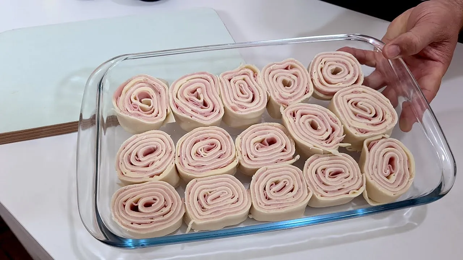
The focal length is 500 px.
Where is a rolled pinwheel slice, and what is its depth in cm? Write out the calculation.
Position in the image: (148, 209)
Endpoints: (111, 207), (184, 211)
Span in pixels = sqrt((184 - 111)^2 + (211 - 207)^2) = 73 px
Real span: about 6.1 cm
Depth = focal length * real span / span in pixels = 500 * 6.1 / 73 = 41.8 cm
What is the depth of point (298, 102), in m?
0.497
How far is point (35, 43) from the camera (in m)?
0.569
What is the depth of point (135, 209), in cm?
42.5
